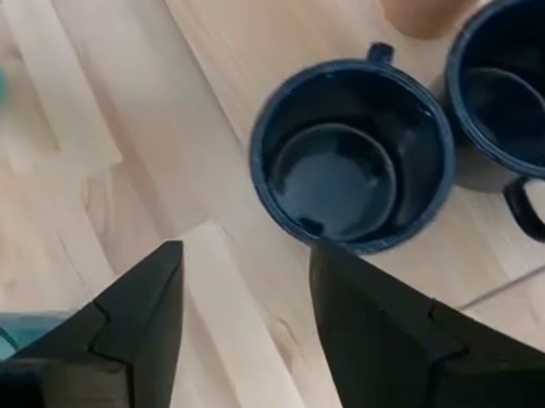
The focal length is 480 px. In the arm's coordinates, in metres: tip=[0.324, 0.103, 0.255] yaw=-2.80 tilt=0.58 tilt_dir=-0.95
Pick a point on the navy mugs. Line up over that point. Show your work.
Navy mugs: pixel (346, 166)
Going straight down, the gripper lands at: (288, 267)
Gap right in the image ~ 0.045 m
Gap up in the image ~ 0.070 m
Image right, in the arm's axes = (cos(yaw), sin(yaw)) = (cos(-2.80), sin(-2.80)) = (-0.942, -0.335)
Image up, in the arm's axes = (-sin(yaw), cos(yaw)) = (0.335, -0.942)
Move = gap right * image right + gap up * image up = 0.045 * (-0.942, -0.335) + 0.070 * (0.335, -0.942) = (-0.019, -0.081) m
New position = tip + move = (0.324, 0.103) + (-0.019, -0.081) = (0.305, 0.022) m
Length of the move = sqrt((-0.019)**2 + (-0.081)**2) = 0.083 m
Lined up before moving (within 0.02 m)? 0.083 >= 0.02, so no
